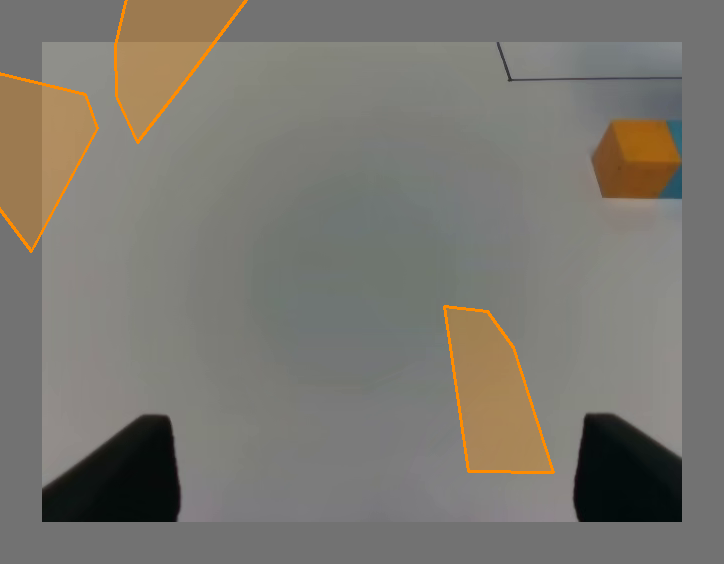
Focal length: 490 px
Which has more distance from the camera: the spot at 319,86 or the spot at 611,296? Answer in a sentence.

The spot at 319,86 is further away.

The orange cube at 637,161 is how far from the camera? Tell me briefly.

363 mm.

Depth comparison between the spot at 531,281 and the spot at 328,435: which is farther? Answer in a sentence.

The spot at 531,281 sits farther back.

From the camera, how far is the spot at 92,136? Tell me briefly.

410 mm from the camera.

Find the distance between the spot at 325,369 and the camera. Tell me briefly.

312 mm.

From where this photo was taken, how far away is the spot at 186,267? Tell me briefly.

About 348 mm from the camera.

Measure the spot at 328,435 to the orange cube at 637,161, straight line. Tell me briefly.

Straight line: 291 mm.

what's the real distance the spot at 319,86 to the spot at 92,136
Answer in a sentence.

I'd say 195 mm.

